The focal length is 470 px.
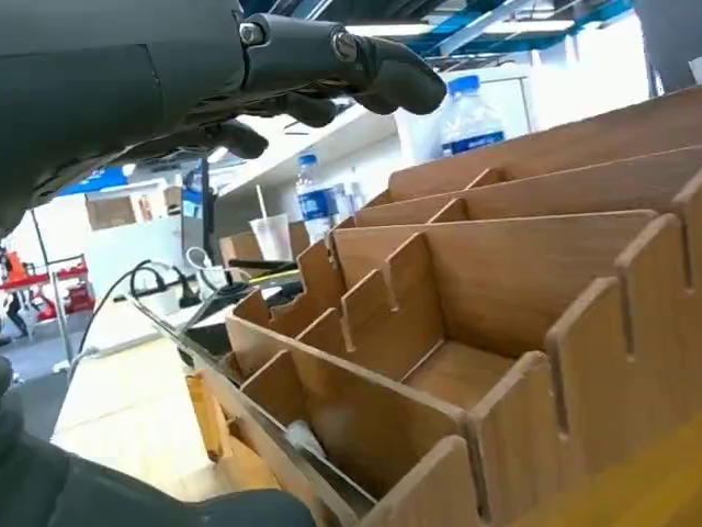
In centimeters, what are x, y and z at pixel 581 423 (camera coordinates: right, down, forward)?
(5.1, 3.5, 10.5)

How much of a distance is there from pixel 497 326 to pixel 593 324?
8.0 cm

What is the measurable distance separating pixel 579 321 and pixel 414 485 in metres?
0.049

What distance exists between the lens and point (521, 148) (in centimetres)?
20.9

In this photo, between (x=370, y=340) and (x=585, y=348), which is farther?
(x=370, y=340)

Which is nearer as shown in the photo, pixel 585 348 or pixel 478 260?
pixel 585 348

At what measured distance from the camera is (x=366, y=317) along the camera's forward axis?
0.626ft

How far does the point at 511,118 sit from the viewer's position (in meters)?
0.582

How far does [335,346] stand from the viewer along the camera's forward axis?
0.186 meters

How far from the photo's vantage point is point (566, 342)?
0.329 feet

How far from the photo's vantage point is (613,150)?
17.2 centimetres

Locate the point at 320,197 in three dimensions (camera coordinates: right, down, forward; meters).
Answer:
(-0.051, -0.110, 0.779)

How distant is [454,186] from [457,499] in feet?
0.618

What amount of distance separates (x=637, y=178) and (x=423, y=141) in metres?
0.396

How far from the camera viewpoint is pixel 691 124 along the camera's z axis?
0.482 ft

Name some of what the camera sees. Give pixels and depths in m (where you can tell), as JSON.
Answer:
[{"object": "pale slip", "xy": [304, 439]}, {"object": "box", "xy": [512, 265], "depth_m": 0.166}]

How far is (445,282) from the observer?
19.9 cm

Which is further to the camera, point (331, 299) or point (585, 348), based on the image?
point (331, 299)
